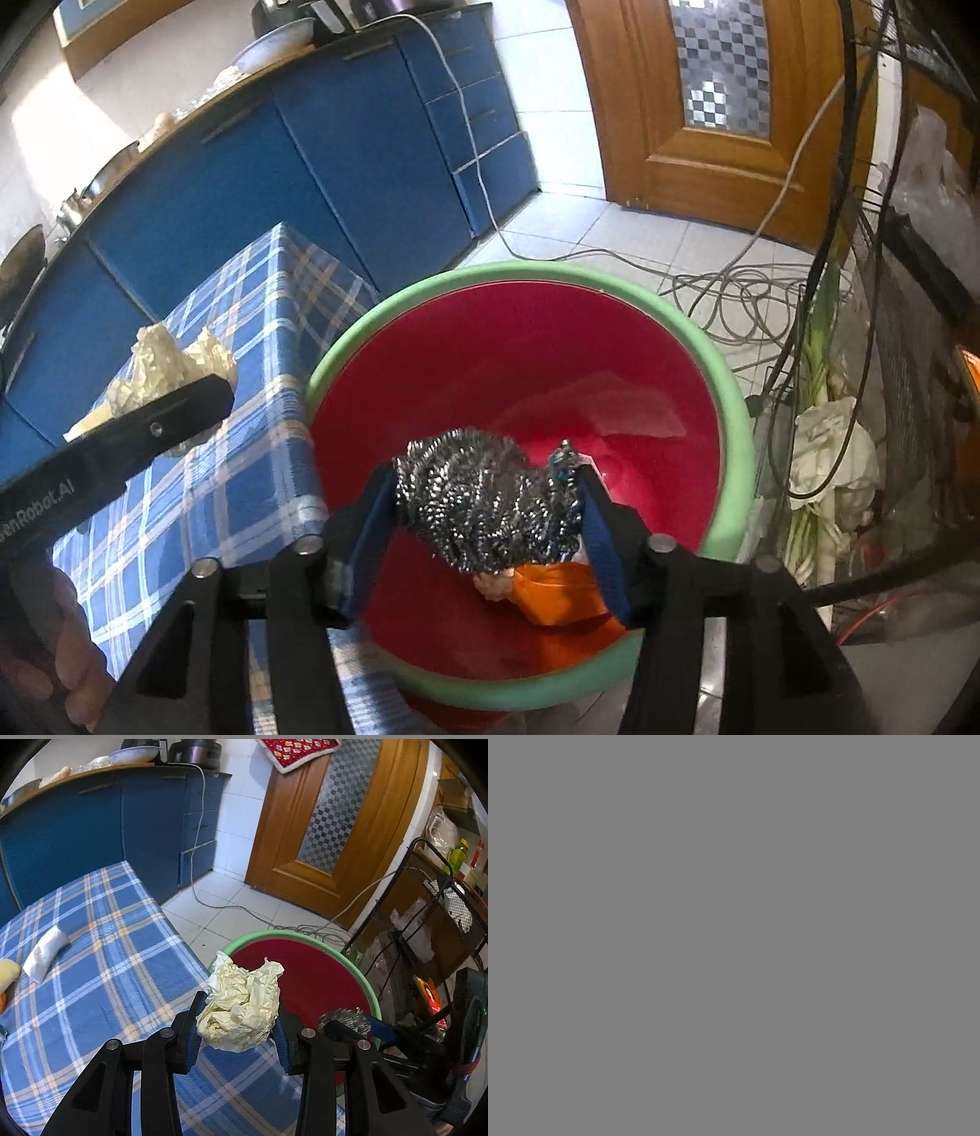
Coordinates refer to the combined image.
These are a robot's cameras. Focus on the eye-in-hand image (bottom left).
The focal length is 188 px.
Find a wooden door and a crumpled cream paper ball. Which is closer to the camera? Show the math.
Wooden door: at (320, 831), depth ≈ 87.6 cm
Crumpled cream paper ball: at (244, 999), depth ≈ 10.2 cm
Comparison: 10.2 < 87.6
Closer to the camera: crumpled cream paper ball
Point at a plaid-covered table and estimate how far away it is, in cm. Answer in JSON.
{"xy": [107, 953], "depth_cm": 17.2}
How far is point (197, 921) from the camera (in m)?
1.024
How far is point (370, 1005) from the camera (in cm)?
21.7
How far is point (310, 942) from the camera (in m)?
0.286
